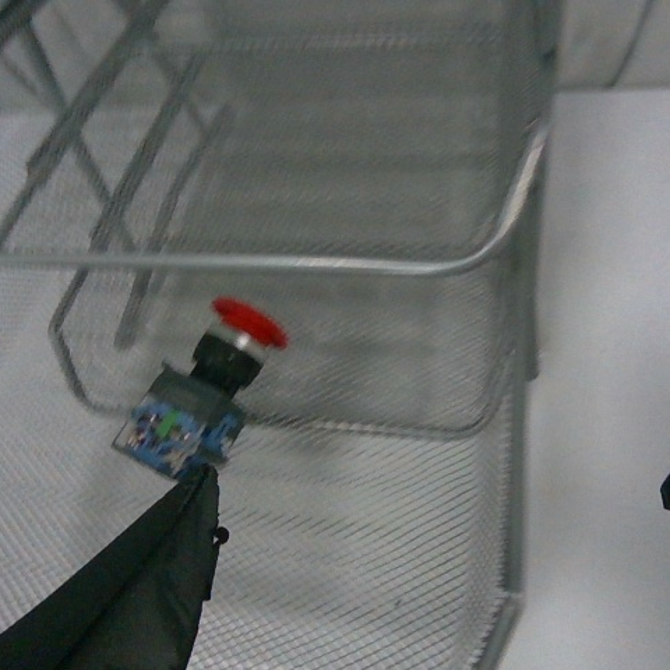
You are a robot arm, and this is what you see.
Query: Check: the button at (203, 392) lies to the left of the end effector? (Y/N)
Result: Y.
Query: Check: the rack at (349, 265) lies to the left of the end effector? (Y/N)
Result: Y.
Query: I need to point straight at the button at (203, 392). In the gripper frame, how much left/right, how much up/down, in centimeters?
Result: Left by 8.1 cm and down by 6.4 cm.
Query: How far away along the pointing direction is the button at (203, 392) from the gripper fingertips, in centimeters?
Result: About 11.3 cm.
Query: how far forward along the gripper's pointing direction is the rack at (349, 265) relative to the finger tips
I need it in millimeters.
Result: About 114 mm.
